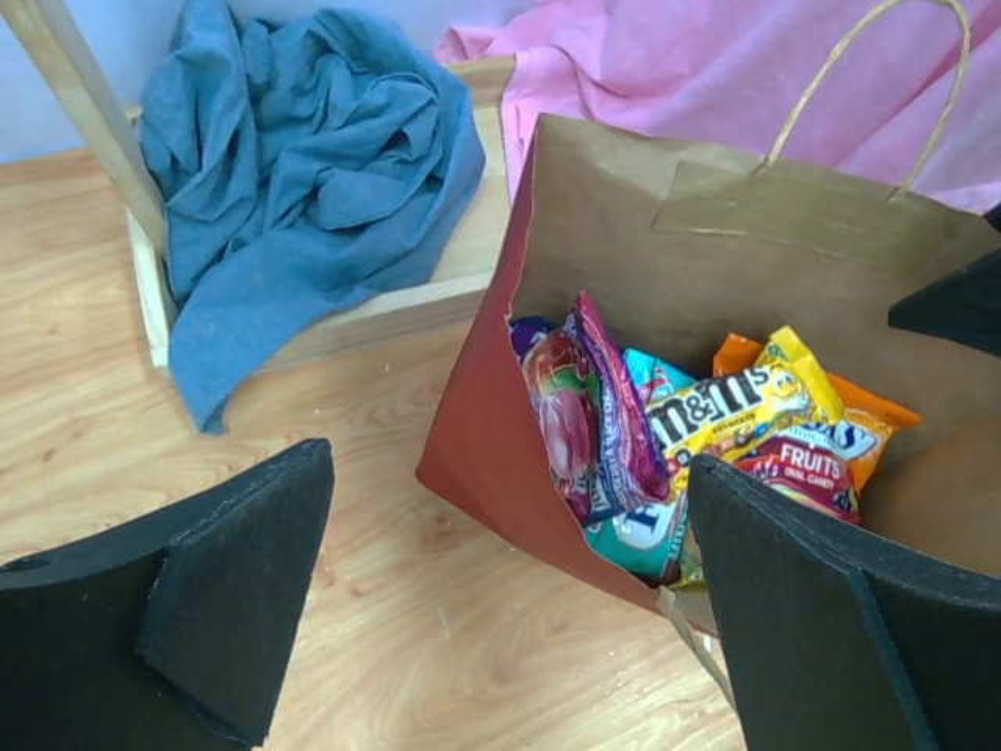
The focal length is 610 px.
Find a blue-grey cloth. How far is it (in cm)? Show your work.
Position in the image: (315, 152)
Endpoints: (166, 221), (479, 179)
Size in pixels = √((479 − 166)² + (221 − 179)²) = 316 px
Actual size ≈ 23.9 cm
Distance = focal length × actual size ÷ size in pixels = 610 × 23.9 ÷ 316 = 46.1 cm
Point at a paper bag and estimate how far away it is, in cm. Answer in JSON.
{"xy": [693, 241], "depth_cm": 33.9}
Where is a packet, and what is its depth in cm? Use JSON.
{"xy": [861, 437], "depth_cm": 38.8}
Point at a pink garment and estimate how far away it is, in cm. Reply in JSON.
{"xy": [717, 71], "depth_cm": 45.2}
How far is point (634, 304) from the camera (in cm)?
38.3
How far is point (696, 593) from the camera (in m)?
0.353
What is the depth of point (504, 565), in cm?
45.3
